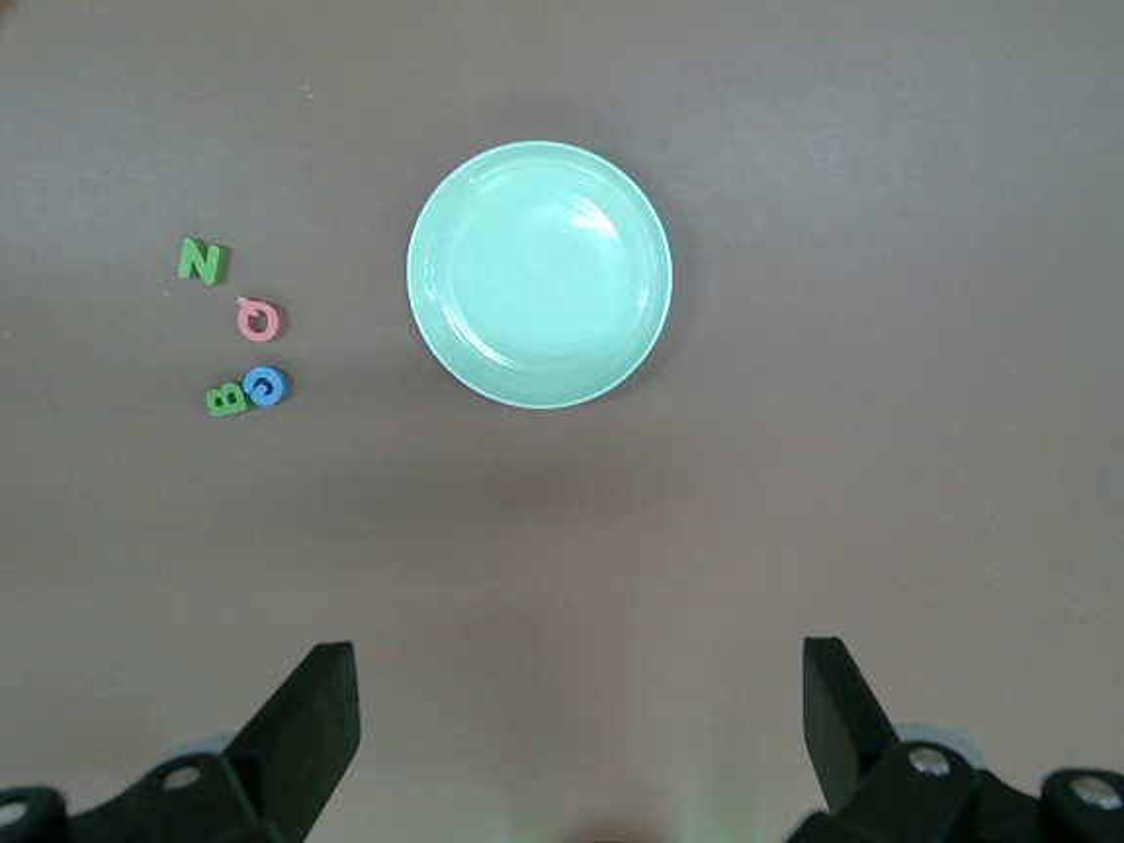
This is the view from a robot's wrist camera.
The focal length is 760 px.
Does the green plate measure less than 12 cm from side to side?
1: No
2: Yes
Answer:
1
